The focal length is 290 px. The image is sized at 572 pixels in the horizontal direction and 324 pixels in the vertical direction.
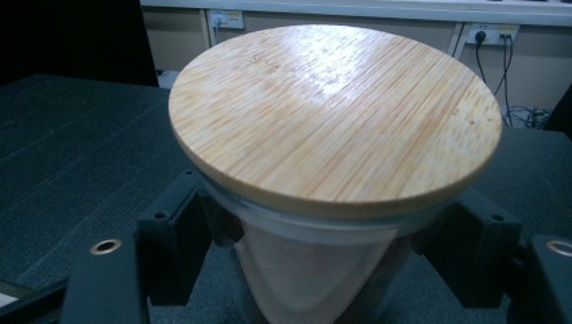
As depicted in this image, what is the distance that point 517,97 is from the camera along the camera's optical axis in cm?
139.4

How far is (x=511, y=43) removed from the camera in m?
1.265

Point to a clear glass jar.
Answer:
[317, 269]

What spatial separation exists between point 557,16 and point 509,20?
15.9 centimetres

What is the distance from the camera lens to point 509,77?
1.350 metres

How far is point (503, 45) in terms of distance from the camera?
4.179 ft

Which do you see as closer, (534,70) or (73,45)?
(73,45)

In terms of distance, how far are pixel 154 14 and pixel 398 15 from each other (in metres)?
1.285

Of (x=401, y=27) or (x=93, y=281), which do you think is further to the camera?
(x=401, y=27)

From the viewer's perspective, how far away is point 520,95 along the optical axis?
1384 millimetres

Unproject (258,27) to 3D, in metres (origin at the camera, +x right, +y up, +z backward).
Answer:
(-0.141, 0.692, -1.511)

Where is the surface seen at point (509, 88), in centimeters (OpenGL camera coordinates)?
(106.0, 34.7, -137.8)

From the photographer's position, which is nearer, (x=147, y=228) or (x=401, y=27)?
(x=147, y=228)

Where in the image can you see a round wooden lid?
(333, 112)

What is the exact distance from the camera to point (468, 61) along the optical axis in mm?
1351

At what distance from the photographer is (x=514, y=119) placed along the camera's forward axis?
1.406 m

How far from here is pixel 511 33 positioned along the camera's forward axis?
124.1cm

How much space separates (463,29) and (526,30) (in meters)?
0.241

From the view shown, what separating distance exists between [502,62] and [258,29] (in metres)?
1.164
